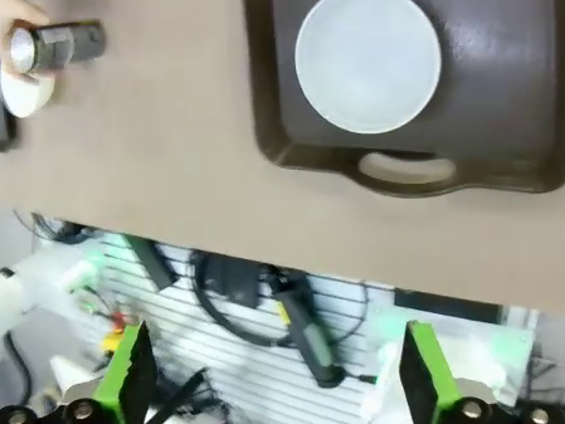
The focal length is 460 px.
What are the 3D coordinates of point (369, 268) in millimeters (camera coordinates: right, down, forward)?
(89, 58, 458)

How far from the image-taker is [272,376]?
2.649ft

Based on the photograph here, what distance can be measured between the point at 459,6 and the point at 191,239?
406mm

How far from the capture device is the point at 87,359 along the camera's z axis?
1173 millimetres

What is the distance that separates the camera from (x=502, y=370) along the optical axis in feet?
1.845

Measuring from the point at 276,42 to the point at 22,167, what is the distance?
1.837 feet

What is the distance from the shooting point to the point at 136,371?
12.0cm

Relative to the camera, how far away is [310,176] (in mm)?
452

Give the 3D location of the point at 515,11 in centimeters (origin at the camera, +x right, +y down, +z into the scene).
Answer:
(18.5, -15.7, 30.4)

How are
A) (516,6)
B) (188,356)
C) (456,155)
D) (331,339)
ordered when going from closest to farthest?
(516,6), (456,155), (331,339), (188,356)

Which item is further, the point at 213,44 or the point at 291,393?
the point at 291,393

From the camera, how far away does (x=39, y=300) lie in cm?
86.6

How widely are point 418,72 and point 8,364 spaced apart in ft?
16.172

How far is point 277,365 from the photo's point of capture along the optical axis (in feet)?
2.588

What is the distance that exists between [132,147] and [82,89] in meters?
0.118

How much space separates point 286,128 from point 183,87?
0.134m

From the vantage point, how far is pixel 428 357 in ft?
0.384

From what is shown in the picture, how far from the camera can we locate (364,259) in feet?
1.499

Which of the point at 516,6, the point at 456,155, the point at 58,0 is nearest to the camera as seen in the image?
the point at 516,6

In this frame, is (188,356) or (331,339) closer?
(331,339)

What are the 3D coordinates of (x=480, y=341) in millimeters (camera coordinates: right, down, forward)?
(270, 176, 566)

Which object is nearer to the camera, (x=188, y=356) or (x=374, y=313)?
(x=374, y=313)

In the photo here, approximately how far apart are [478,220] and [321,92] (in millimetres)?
179
